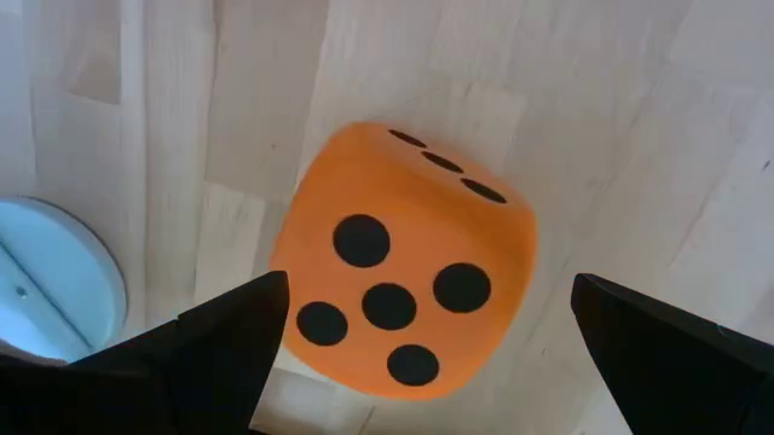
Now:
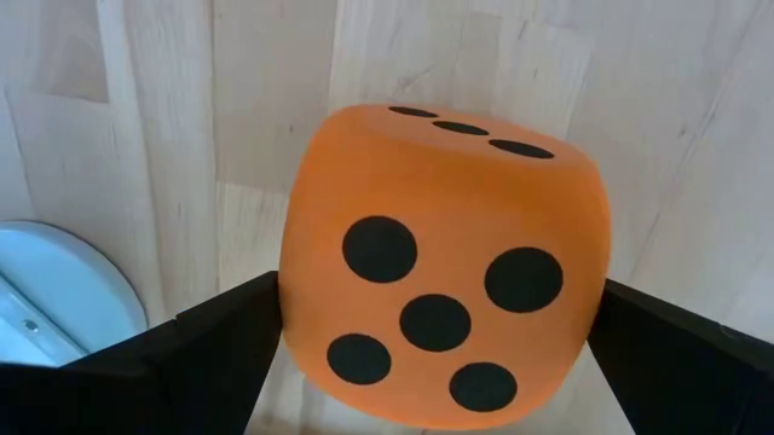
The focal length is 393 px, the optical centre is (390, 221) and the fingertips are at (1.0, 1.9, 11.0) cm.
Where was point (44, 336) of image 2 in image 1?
[30, 302]
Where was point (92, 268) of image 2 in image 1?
[82, 245]
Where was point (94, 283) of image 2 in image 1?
[83, 258]
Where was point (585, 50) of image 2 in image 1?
[520, 109]
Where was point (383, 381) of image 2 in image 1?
[337, 345]
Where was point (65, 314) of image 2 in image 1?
[53, 284]
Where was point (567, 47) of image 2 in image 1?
[505, 105]
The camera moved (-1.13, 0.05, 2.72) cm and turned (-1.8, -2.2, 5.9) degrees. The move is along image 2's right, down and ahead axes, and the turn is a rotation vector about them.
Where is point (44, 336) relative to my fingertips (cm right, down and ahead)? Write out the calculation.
In image 1: (30, 302)
Lens distortion: small
Corrected for the turn = (30, 302) rotated by (1.8, 2.2, -5.9) degrees = (68, 321)
Shift in x = 68 - 44 = 24 px
Pixels from centre = 68 - 390 = -322 px
Depth = (focal length × move right - pixels from centre × move ahead) / shift = (393 × (-1.13) - (-322) × 2.72) / 24 = (-444.09 - (-875.84)) / 24 = 431.75 / 24 = 18.0 cm
Right of the camera ≈ -16.1 cm
Down from the camera ≈ 5.3 cm
Offset = (right, down, depth) - fingertips = (-16.1, 5.3, 18.0) - (1.0, 1.9, 11.0) = (-17.1, 3.4, 7.0) cm
Would closing now pinch that exact spot? no
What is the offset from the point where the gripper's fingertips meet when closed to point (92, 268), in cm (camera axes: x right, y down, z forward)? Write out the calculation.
In image 1: (82, 245)
Lens distortion: small
Corrected for the turn = (82, 245) rotated by (1.8, 2.2, -5.9) degrees = (110, 262)
Shift in x = 110 - 92 = 18 px
Pixels from centre = 110 - 390 = -280 px
Depth = (focal length × move right - pixels from centre × move ahead) / shift = (393 × (-1.13) - (-280) × 2.72) / 18 = (-444.09 - (-761.6)) / 18 = 317.51 / 18 = 17.6 cm
Right of the camera ≈ -13.5 cm
Down from the camera ≈ 2.2 cm
Offset = (right, down, depth) - fingertips = (-13.5, 2.2, 17.6) - (1.0, 1.9, 11.0) = (-14.5, 0.3, 6.6) cm
Would closing now pinch that exact spot? no
